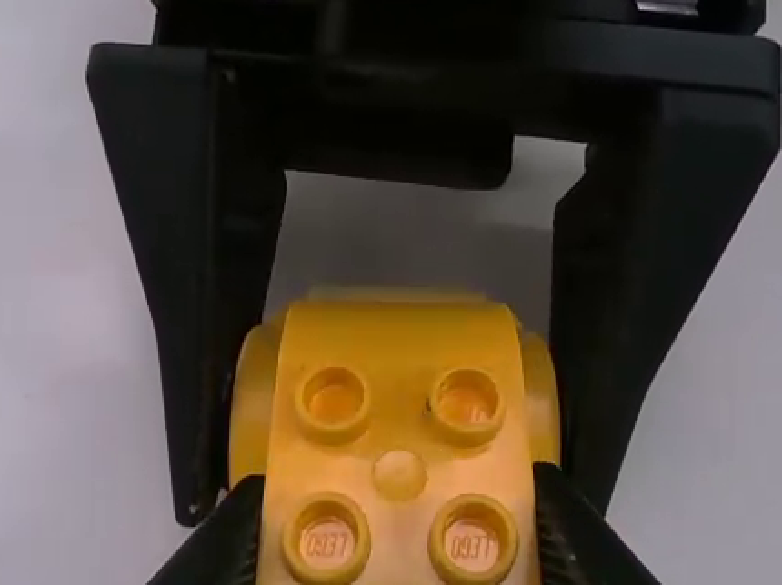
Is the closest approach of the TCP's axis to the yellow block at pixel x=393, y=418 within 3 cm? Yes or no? yes
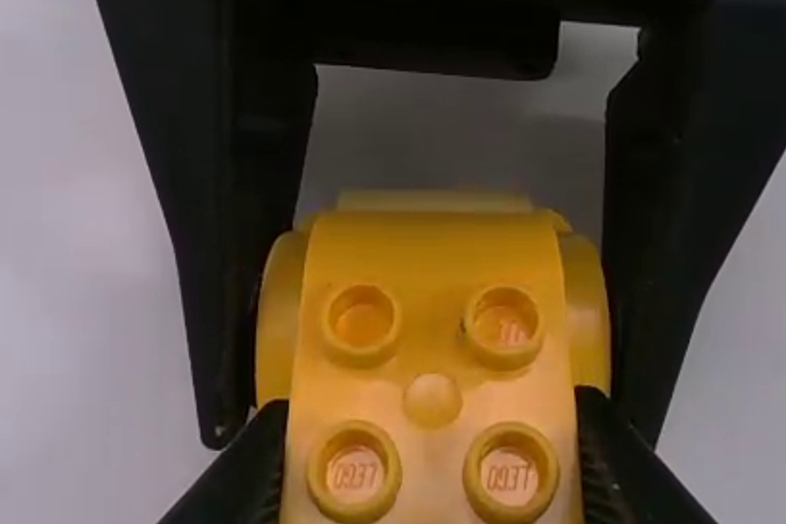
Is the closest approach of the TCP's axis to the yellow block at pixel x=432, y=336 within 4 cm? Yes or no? yes
